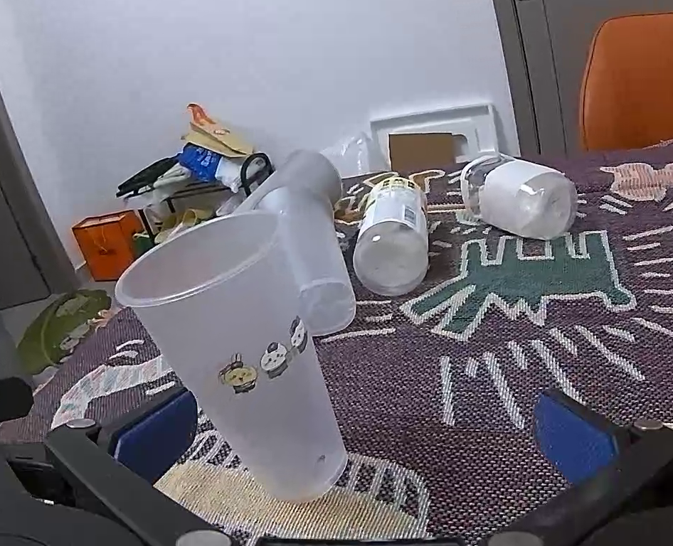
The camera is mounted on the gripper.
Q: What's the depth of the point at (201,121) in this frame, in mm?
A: Somewhere near 2110 mm.
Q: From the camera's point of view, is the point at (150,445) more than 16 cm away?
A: no
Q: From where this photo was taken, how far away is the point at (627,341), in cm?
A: Roughly 30 cm.
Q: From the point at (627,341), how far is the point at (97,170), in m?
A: Estimated: 2.70 m.
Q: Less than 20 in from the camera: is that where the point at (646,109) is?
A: no
